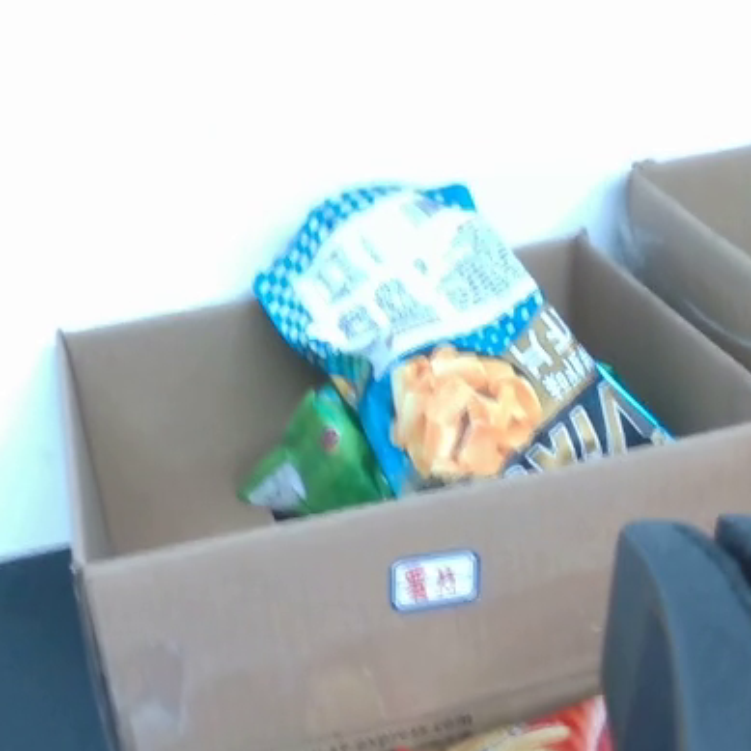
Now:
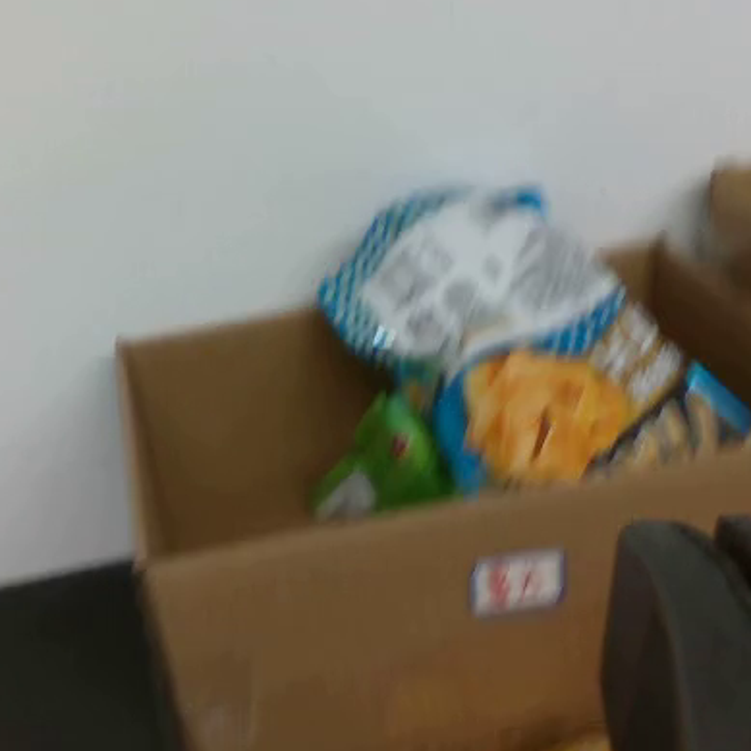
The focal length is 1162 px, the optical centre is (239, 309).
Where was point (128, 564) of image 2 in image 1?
[66, 550]
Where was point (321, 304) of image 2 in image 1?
[258, 298]
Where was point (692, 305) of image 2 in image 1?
[608, 302]
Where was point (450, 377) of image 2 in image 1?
[379, 372]
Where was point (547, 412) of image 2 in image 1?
[468, 408]
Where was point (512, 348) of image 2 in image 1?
[437, 345]
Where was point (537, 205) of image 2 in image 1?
[465, 204]
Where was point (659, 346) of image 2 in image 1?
[574, 345]
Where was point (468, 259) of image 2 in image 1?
[398, 257]
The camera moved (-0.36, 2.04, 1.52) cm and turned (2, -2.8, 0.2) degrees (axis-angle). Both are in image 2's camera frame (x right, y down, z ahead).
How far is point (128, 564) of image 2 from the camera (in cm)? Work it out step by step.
In image 1: (66, 550)
Lens distortion: small
With the camera's turn undone = (66, 550) rotated by (-2, 2.8, -0.2) degrees = (123, 592)
Disparity in y = 592 - 564 = 28 px
Pixels from centre = 592 - 309 = 283 px
Depth = (focal length * move down - pixels from centre * move ahead) / disparity = (1162 * 2.04 - 283 * 1.52) / 28 = (2370.48 - 430.16) / 28 = 1940.32 / 28 = 69.3 cm
